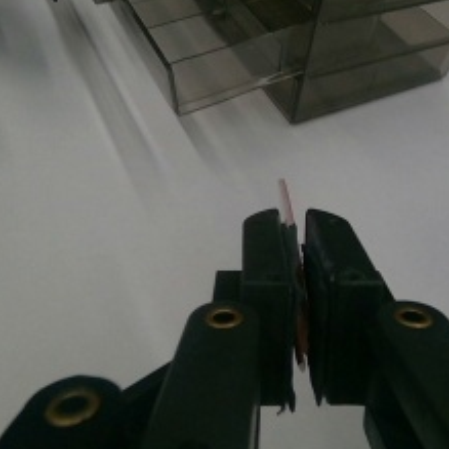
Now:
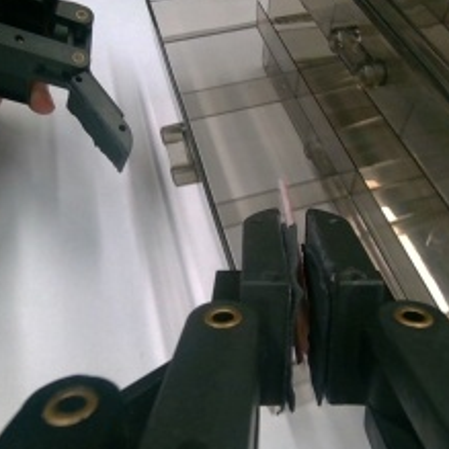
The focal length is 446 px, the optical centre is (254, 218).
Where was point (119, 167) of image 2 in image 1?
out of view
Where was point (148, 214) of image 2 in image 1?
[79, 49]
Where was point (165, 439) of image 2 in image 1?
on the gripper
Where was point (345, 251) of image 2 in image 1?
on the gripper
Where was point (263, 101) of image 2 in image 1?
out of view
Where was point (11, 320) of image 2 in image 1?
out of view
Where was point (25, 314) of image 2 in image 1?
out of view
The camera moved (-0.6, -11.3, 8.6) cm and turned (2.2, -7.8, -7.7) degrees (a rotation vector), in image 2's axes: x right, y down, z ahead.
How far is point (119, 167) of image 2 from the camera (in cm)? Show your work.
Same point in image 1: out of view, so can't triangulate
Estimated depth ≈ 19.9 cm
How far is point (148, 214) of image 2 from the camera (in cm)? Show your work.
Same point in image 1: (79, 49)
Lens distortion: small
Without the rotation = (79, 49) rotated by (-2.2, 7.8, 7.7) degrees = (169, 58)
Disparity in y = 58 - 214 = -156 px
Pixels from centre = 58 - 218 = -160 px
Depth = (focal length * move down - pixels from centre * move ahead) / disparity = (446 * (-11.3) - (-160) * 8.6) / (-156) = (-5039.8 - (-1376)) / (-156) = -3663.8 / (-156) = 23.5 cm
